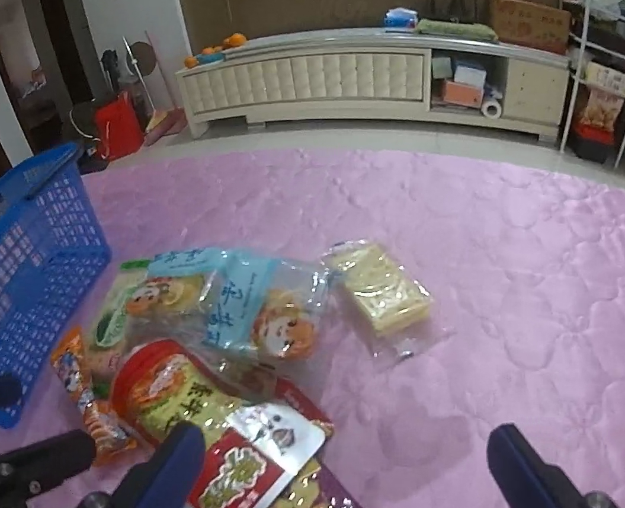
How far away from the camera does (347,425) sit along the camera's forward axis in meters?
0.185

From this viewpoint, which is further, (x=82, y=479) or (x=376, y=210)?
(x=376, y=210)

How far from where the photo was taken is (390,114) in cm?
143.5

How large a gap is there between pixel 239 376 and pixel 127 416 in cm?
7.8

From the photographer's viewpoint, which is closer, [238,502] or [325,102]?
[238,502]

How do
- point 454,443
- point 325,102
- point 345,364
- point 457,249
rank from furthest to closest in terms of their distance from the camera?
point 325,102 > point 457,249 > point 345,364 > point 454,443

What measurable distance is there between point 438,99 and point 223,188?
1285 millimetres

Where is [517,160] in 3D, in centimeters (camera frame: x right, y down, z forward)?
(75.5, -38.8, 119.0)

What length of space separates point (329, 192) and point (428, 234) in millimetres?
112

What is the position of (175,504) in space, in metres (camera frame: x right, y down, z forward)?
(-0.038, 0.063, 0.074)

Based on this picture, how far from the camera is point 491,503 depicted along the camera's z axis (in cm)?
13.6

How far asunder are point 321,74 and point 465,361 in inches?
57.02

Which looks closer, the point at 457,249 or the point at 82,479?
the point at 82,479

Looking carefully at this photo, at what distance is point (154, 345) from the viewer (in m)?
0.221

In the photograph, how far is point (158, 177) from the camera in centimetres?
46.2

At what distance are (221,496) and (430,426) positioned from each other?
0.118 metres

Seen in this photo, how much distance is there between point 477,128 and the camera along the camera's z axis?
140.1 centimetres

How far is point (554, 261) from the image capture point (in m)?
0.254

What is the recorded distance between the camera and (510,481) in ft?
0.236

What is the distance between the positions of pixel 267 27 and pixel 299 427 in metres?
1.926

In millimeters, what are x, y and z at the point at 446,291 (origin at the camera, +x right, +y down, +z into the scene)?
(96, 25, 247)

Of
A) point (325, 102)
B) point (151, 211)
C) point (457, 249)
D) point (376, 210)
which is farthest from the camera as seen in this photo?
point (325, 102)

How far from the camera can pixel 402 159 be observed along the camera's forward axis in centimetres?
39.4
